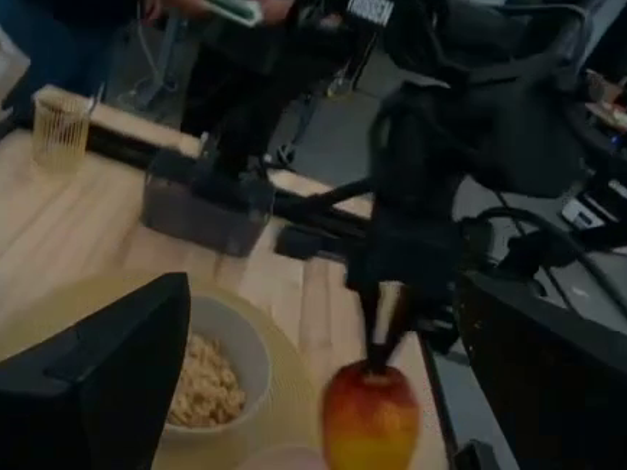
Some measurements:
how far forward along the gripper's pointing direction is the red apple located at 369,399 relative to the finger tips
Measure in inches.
6.7

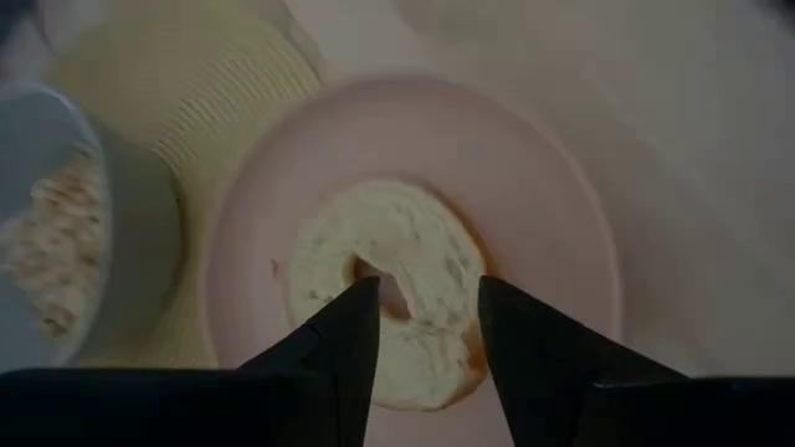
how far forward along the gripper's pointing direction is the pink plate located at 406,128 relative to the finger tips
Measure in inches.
4.5

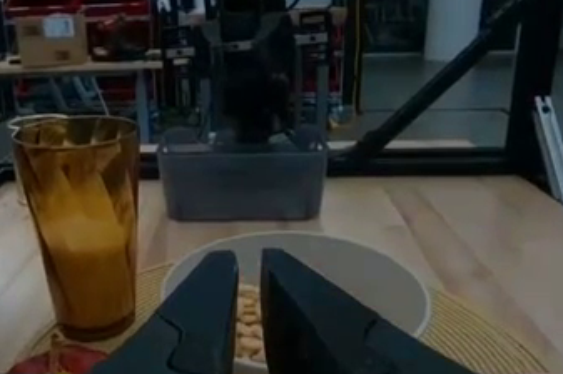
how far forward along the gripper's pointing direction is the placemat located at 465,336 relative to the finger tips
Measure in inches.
9.6

